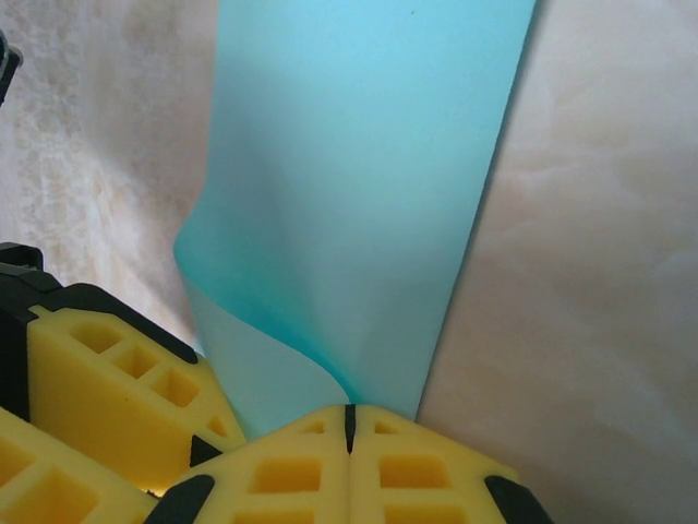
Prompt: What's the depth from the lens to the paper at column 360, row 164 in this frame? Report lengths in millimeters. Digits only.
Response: 92

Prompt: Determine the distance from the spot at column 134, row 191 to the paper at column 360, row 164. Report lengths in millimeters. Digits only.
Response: 133

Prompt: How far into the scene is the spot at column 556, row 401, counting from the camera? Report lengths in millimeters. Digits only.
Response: 68

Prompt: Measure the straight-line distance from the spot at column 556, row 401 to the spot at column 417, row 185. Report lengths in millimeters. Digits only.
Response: 45

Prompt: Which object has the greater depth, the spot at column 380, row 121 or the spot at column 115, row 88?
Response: spot at column 115, row 88

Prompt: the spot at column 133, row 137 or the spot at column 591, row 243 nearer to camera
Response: spot at column 591, row 243

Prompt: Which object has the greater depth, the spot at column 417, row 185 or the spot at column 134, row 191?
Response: spot at column 134, row 191

